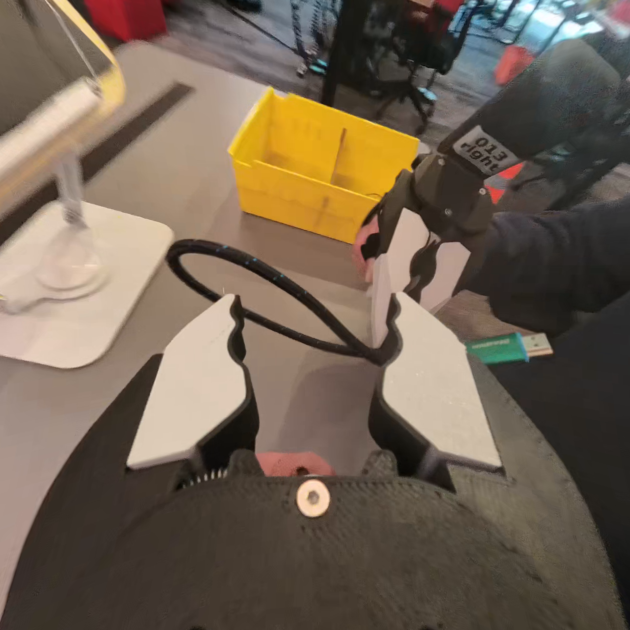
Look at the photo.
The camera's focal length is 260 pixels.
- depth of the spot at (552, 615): 3.7 cm
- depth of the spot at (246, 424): 7.1 cm
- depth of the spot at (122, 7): 173.6 cm
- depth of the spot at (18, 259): 32.2 cm
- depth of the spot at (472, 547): 4.3 cm
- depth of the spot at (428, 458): 6.0 cm
